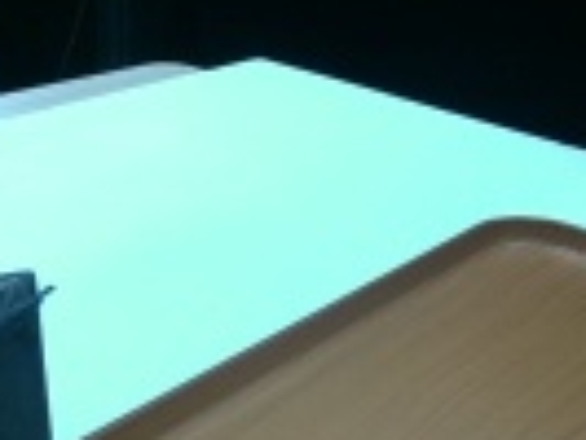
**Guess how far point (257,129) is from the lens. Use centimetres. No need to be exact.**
about 59cm

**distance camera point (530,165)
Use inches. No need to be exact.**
about 22in

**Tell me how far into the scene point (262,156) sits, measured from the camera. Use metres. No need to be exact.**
about 0.54m

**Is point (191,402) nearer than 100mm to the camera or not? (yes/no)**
no

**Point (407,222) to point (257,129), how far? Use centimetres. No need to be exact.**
about 15cm

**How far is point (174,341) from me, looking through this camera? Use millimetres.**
about 353mm

